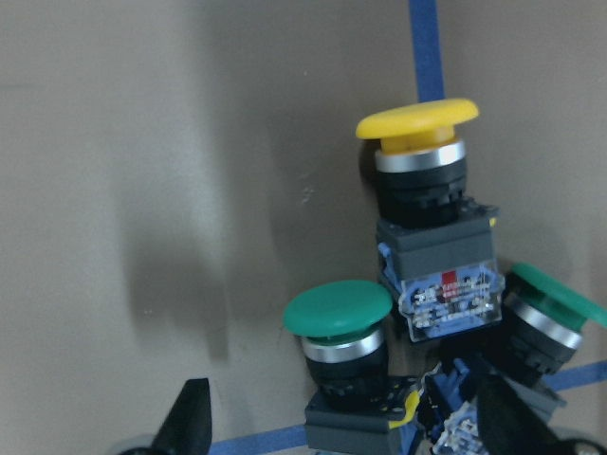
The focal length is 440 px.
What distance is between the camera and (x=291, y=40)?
6.08 inches

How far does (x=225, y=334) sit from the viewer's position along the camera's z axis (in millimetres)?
174

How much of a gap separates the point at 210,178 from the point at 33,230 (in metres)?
0.07

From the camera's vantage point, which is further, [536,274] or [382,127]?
[536,274]

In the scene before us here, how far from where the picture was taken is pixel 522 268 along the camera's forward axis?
16.7cm

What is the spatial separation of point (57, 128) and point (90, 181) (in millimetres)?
21

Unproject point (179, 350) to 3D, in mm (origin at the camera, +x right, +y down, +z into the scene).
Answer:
(-50, 48, 173)

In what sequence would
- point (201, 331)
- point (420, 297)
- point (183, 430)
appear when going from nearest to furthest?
point (183, 430)
point (420, 297)
point (201, 331)

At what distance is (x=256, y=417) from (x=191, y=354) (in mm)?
39

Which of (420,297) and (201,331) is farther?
(201,331)

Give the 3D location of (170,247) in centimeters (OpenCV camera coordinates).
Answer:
(-5.1, 0.7, 16.4)

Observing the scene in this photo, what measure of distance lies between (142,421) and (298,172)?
0.386 ft

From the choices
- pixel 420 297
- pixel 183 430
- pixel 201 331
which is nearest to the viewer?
pixel 183 430

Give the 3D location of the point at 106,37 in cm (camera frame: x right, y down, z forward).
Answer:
(-6.7, -6.5, 14.8)

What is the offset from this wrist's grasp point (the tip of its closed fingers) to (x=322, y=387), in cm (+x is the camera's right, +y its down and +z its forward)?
(-0.6, -0.2, -0.5)

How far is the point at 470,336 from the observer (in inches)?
6.87

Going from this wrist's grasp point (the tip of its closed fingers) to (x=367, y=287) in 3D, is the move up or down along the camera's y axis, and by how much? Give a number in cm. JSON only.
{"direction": "up", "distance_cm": 3.6}

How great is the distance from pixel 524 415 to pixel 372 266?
0.246ft

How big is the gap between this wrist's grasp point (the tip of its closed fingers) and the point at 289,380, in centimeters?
2.9

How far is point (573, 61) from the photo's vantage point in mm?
167

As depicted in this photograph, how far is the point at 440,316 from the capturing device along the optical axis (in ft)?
0.49

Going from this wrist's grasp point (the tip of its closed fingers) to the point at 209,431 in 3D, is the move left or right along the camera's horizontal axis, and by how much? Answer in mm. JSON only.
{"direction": "left", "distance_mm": 45}

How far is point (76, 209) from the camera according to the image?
0.16m

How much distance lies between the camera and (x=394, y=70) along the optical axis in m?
0.16

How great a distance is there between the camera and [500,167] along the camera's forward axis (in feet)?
0.56

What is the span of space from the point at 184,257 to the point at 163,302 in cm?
2.0

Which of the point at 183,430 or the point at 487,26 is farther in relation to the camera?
the point at 487,26
